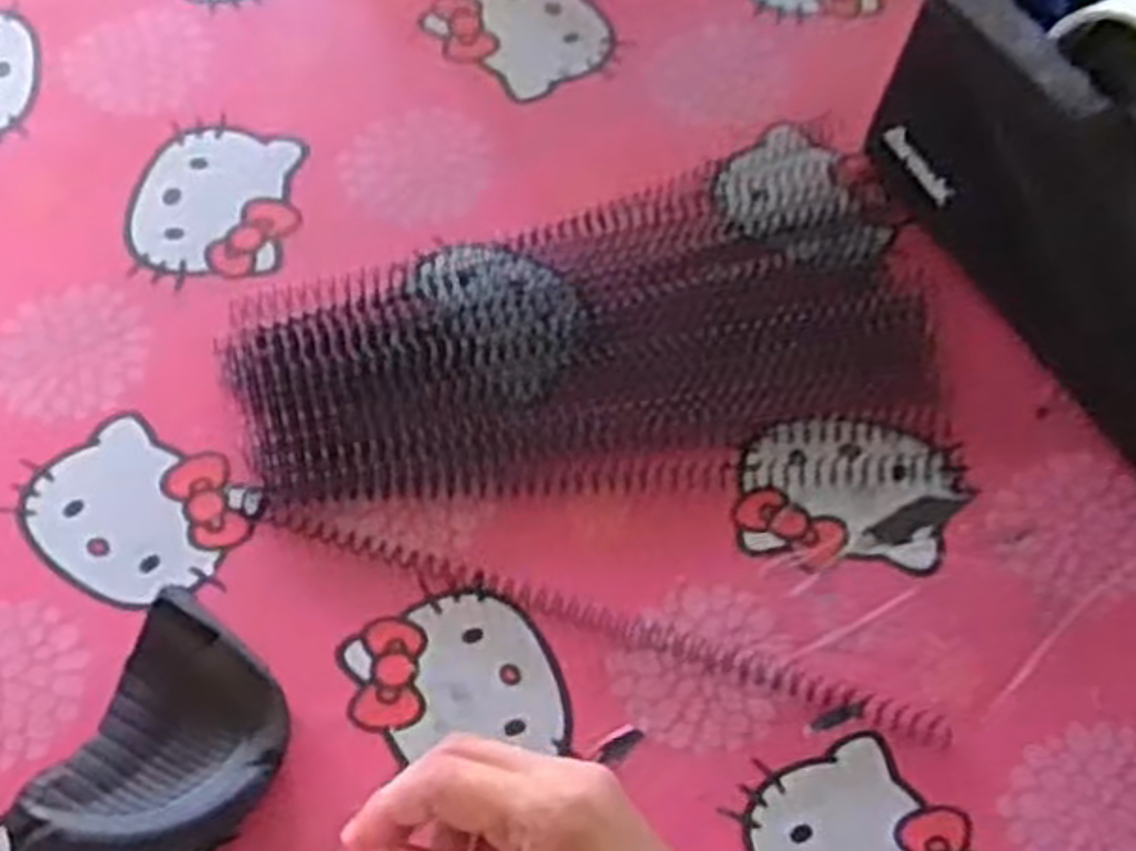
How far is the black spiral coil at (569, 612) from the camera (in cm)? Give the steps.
Opposite edges: (267, 513), (949, 737)
True size ≈ 26.6 cm
Apparent size = √((949 − 267)² + (737 − 513)²) = 718 px
Focal length ≈ 1280 px
Depth = focal length × true size ÷ apparent size = 1280 × 26.6 ÷ 718 = 47.4 cm
